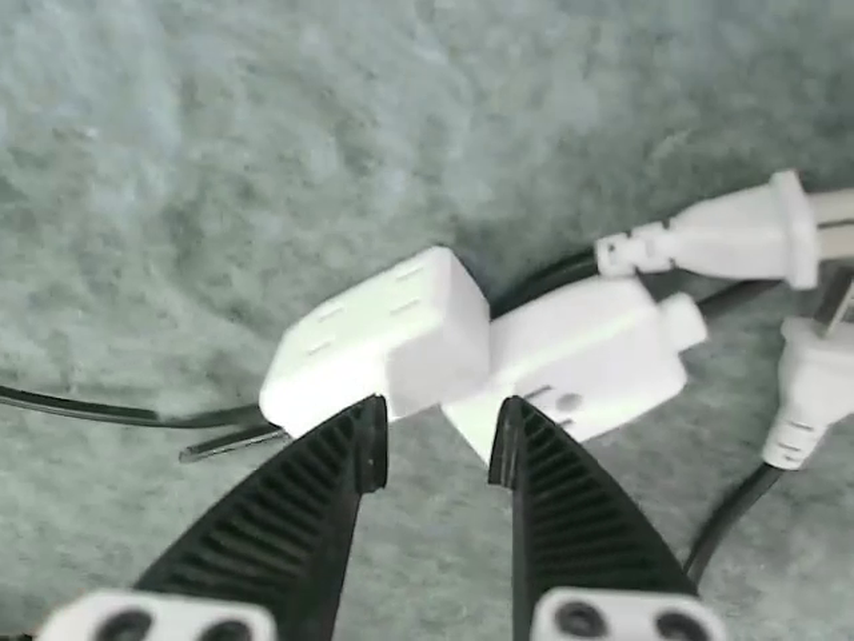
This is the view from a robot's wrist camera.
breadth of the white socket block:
3.4 centimeters.
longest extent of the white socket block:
6.0 centimeters.
